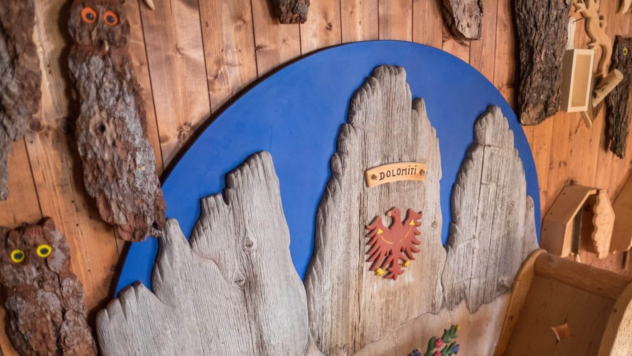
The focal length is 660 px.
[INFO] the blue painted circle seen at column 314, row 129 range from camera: 64.0 inches.
